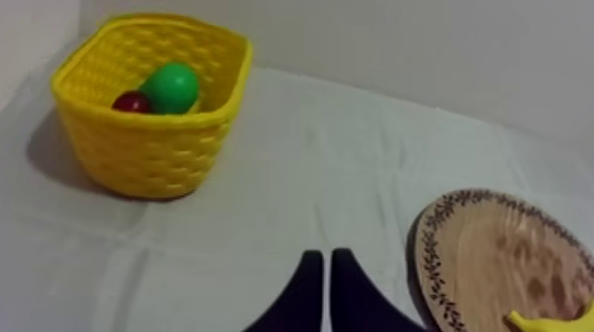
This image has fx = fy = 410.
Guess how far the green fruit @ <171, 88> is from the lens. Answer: The camera is 17 inches from the green fruit @ <171, 88>.
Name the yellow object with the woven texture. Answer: It is a basket.
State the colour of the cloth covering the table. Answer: The cloth is white.
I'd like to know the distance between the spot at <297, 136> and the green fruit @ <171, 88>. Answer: Around 7 inches.
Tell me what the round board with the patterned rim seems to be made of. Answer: Wood
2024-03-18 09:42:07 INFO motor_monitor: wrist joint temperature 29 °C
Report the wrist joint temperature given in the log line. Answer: The wrist joint temperature is 29 °C.
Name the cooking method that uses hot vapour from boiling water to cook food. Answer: Steaming
